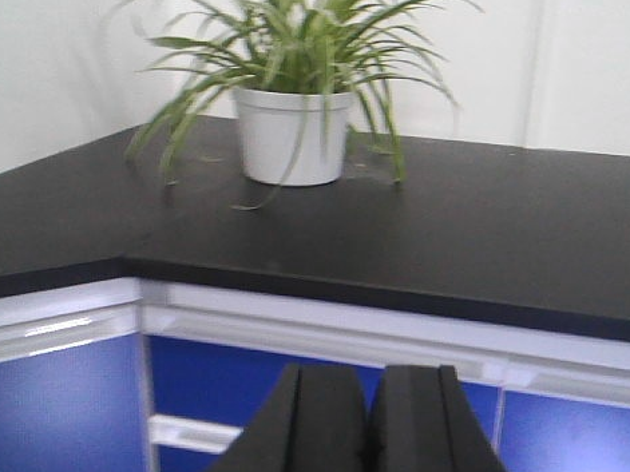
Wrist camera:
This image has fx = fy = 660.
the white pot width (metres) = 0.141
the spiky green plant depth value (metres) = 0.874
